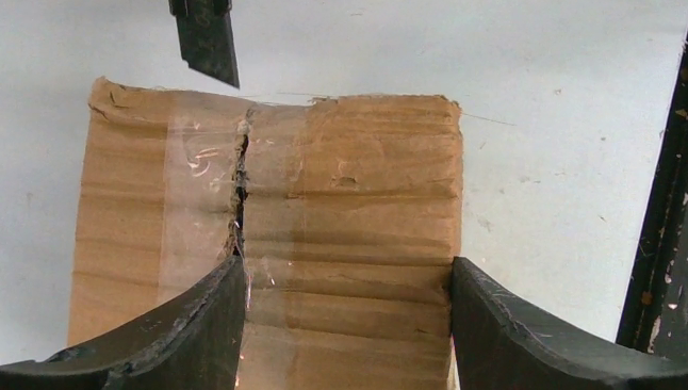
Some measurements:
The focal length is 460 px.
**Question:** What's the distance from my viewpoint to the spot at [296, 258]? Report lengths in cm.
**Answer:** It's roughly 14.0 centimetres from the lens.

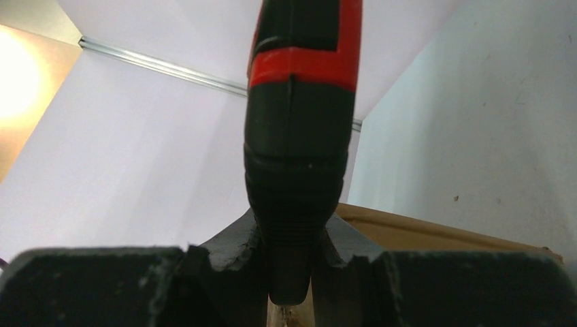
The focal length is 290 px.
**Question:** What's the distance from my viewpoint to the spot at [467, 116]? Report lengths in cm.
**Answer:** It's roughly 39.8 centimetres from the lens.

